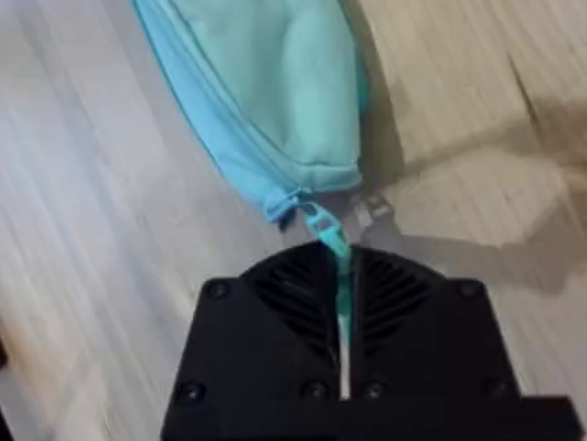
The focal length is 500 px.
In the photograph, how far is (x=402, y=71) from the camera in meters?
0.215

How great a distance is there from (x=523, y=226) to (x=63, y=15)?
0.281 meters

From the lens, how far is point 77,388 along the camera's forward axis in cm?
38.2

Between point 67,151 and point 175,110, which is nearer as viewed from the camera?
point 175,110

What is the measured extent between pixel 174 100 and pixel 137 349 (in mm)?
166

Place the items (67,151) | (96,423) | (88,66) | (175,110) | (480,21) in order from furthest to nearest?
(96,423) → (67,151) → (88,66) → (175,110) → (480,21)

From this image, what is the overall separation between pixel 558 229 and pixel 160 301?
9.11 inches

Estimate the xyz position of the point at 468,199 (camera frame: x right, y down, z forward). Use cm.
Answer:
(7.6, -0.9, 21.3)

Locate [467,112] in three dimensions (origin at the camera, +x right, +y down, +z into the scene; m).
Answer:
(0.073, -0.045, 0.205)

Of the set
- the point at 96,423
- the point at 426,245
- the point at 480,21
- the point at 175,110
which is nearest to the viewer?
the point at 480,21

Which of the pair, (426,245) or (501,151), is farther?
(426,245)

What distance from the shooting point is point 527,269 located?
0.206 meters

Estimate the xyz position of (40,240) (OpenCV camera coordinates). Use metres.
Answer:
(-0.173, 0.014, 0.363)

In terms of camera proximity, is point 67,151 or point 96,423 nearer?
point 67,151

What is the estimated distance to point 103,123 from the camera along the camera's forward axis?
0.310 meters

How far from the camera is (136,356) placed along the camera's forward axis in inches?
13.50

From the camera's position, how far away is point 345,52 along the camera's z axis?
216mm

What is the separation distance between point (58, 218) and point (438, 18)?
10.76 inches

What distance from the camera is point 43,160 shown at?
1.126ft

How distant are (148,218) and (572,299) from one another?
233 millimetres

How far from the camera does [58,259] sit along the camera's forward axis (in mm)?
359

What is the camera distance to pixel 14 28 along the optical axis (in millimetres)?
327

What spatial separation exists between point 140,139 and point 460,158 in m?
0.183
